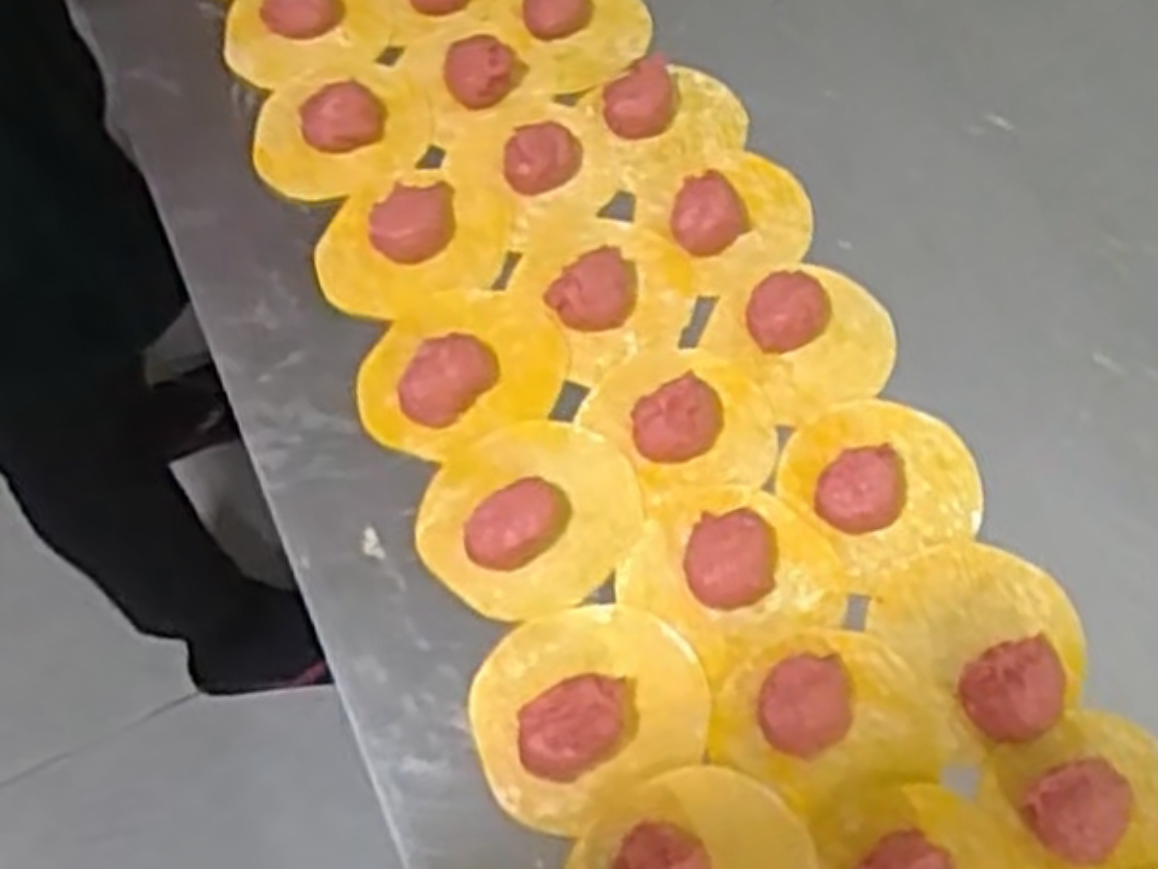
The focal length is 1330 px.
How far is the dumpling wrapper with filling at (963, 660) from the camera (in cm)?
49.9
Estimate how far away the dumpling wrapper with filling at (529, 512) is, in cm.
52.4
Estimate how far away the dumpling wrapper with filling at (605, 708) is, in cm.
48.1
